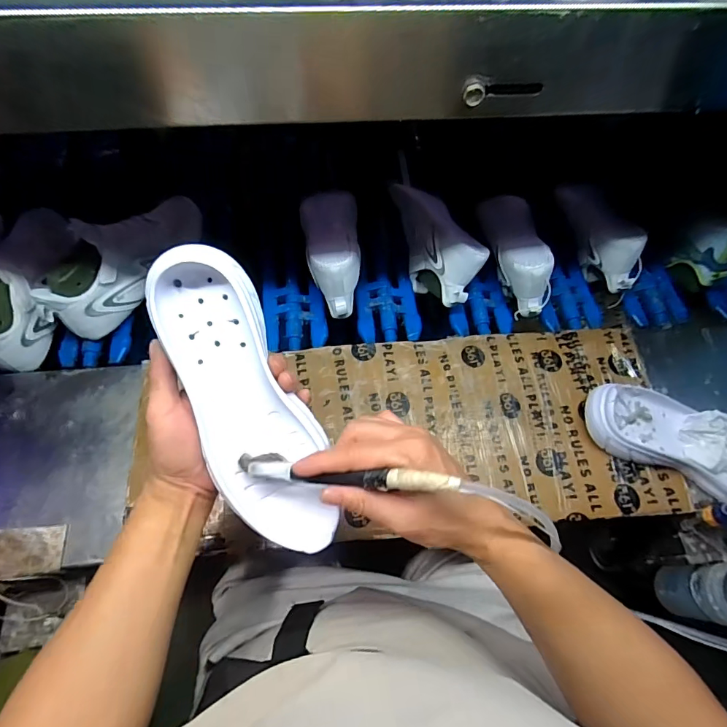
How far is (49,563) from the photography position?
0.479 meters

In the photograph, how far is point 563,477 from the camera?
0.537 meters

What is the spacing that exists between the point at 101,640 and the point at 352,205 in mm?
603

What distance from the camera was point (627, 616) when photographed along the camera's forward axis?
0.323 m

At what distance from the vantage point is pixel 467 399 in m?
0.572

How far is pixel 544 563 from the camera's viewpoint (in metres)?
0.318

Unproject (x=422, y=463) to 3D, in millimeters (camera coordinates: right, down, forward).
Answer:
(41, 69, 308)

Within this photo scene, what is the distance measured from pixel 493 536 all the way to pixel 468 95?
0.325 metres

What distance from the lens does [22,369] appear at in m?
0.586

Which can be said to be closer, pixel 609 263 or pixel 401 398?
pixel 401 398

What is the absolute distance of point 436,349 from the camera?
0.603 meters

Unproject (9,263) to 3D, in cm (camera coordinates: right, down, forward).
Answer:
(-46.5, -13.2, 58.1)

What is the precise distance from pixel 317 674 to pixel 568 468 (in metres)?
0.388

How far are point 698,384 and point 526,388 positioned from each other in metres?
0.248

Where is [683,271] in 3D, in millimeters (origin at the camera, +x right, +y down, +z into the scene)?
(518, -148, 718)

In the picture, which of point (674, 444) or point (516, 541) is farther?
point (674, 444)

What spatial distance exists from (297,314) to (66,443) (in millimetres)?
336

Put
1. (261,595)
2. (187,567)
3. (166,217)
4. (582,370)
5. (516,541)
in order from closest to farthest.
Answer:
(516,541), (187,567), (261,595), (582,370), (166,217)

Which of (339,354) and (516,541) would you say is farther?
(339,354)

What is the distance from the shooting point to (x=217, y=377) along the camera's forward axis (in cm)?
37.2

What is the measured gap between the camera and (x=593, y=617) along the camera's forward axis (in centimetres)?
30.8

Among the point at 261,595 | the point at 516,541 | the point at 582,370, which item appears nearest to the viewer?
the point at 516,541

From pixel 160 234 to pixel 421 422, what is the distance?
458 mm
